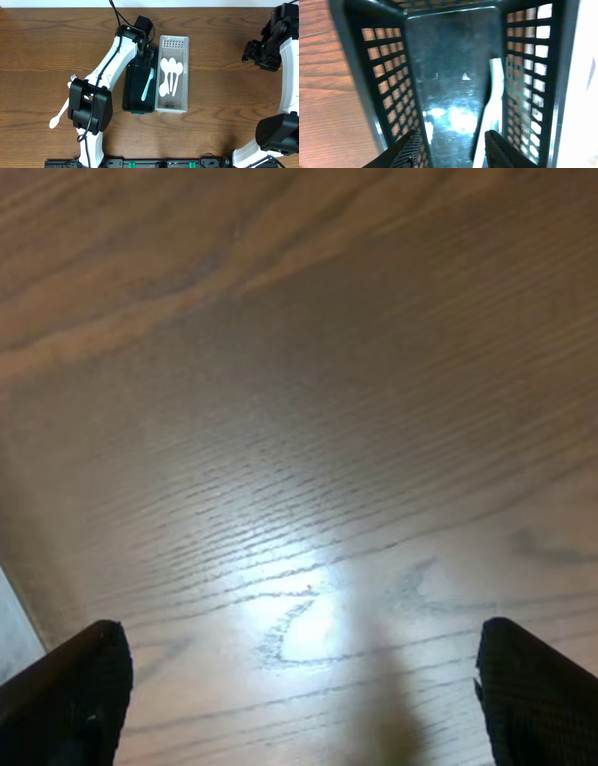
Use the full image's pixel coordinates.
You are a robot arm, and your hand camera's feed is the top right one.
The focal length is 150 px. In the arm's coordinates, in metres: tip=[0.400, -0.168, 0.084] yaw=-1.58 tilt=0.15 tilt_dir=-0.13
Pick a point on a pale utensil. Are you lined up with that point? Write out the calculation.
Pale utensil: pixel (493, 103)
Spot straight below the gripper: (447, 89)
Offset right in the picture: about 0.056 m
Offset up in the picture: about -0.016 m
Picture right, in the arm's axes = (cos(yaw), sin(yaw)) = (cos(-1.58), sin(-1.58)) = (-0.009, -1.000)
Picture up, in the arm's axes = (-sin(yaw), cos(yaw)) = (1.000, -0.009)
Move = offset right * picture right + offset up * picture up = 0.056 * (-0.009, -1.000) + (-0.016) * (1.000, -0.009) = (-0.017, -0.056) m
Goal = tip + move = (0.400, -0.168) + (-0.017, -0.056) = (0.383, -0.224) m
Length of the move = sqrt((-0.017)^2 + (-0.056)^2) = 0.059 m
Lined up (within 0.02 m)? 0.059 >= 0.02, so no
